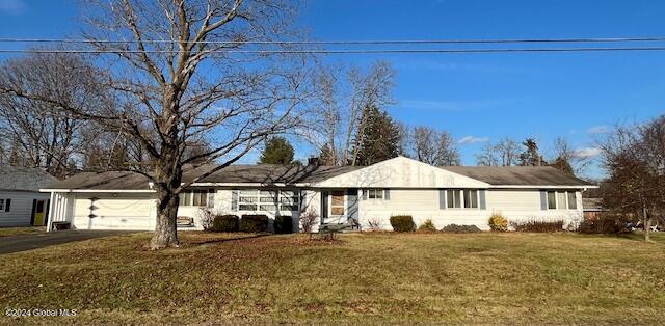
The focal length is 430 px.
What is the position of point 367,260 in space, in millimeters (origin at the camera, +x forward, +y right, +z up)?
(11430, 927, -2586)

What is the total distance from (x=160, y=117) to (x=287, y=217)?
9857 mm

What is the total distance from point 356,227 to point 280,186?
14.9ft

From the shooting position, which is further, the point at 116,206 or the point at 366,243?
the point at 116,206

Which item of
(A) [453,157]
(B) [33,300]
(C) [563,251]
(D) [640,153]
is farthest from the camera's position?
(A) [453,157]

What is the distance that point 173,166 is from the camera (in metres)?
13.5

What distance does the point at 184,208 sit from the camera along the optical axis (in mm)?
22641

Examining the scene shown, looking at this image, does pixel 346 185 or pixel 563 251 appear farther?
pixel 346 185

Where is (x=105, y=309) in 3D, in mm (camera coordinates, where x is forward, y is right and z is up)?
(7312, -3867, -2504)

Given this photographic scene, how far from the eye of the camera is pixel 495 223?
2203 centimetres

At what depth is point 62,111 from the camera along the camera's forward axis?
38.4ft

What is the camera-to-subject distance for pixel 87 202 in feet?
79.0

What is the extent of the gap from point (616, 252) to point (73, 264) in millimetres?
15439

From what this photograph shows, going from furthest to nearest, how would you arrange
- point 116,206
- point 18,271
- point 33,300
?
point 116,206 → point 18,271 → point 33,300

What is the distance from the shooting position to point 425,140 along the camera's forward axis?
53.2 meters

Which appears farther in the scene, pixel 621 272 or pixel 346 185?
pixel 346 185

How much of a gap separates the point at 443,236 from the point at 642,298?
10.4 m

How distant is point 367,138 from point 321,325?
3684cm

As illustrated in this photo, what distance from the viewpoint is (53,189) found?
918 inches

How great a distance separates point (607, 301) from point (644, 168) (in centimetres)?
1201

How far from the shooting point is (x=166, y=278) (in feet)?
30.1

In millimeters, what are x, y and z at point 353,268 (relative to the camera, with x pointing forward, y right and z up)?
(10414, 517, -2558)

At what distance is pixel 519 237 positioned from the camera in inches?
728
